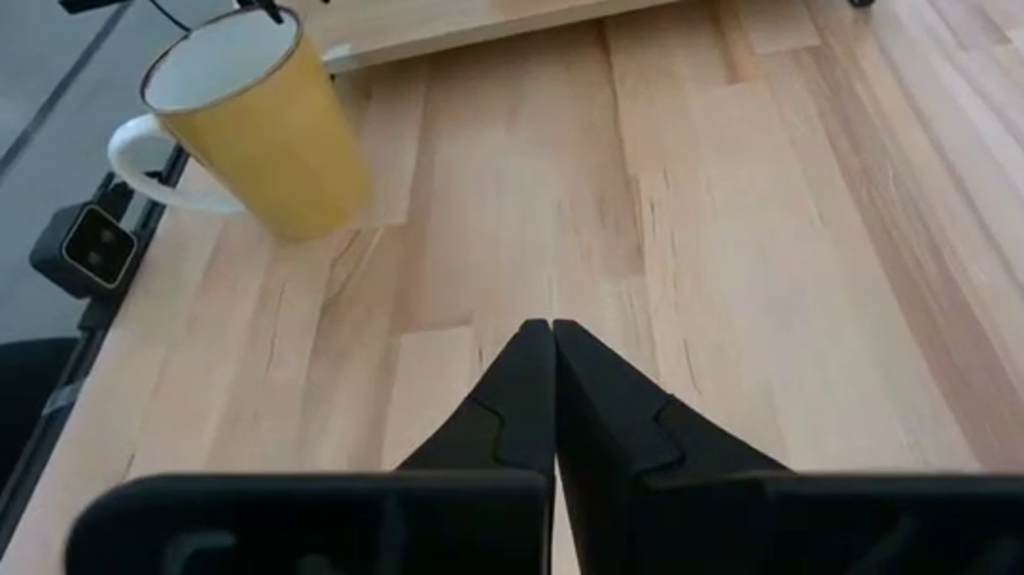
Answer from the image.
If this photo were printed on thin paper, held up to a light and viewed from the back, on which side would the yellow mug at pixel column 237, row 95 be: left or right? right
To set a sponge in the opposite half of the image from the white handle, should the robot put it in the right or left half? right
